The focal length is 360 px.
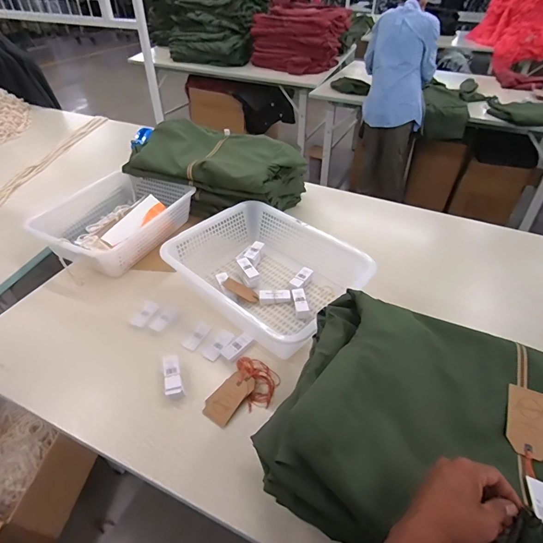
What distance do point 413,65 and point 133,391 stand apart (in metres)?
2.267

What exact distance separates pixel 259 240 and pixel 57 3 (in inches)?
50.66

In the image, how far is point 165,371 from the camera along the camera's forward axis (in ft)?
2.556

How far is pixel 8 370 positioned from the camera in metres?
0.796

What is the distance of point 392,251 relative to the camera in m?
1.299

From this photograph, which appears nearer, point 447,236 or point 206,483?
point 206,483

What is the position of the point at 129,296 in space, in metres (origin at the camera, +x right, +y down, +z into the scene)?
(-0.378, 0.065, 0.955)

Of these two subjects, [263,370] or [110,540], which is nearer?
[263,370]

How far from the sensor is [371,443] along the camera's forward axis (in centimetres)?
48.2

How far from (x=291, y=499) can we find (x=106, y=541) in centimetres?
105.0

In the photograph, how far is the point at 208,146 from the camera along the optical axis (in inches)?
49.94

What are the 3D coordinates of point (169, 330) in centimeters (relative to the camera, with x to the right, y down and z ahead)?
(-24.9, 14.5, 88.2)

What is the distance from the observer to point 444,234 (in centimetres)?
129.1

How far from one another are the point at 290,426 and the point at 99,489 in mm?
1120

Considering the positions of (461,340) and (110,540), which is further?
(110,540)

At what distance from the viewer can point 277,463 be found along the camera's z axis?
0.498 meters

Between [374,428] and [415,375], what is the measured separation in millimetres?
120

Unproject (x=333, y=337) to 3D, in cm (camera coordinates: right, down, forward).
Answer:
(10.6, 11.3, 62.1)

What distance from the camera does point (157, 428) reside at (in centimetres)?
72.0

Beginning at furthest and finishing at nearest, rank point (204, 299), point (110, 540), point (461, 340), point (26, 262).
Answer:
point (110, 540), point (26, 262), point (204, 299), point (461, 340)

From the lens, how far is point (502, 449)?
512mm

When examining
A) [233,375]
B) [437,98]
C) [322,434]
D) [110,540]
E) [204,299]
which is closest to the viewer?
[322,434]

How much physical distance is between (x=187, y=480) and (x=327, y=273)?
61.5 cm
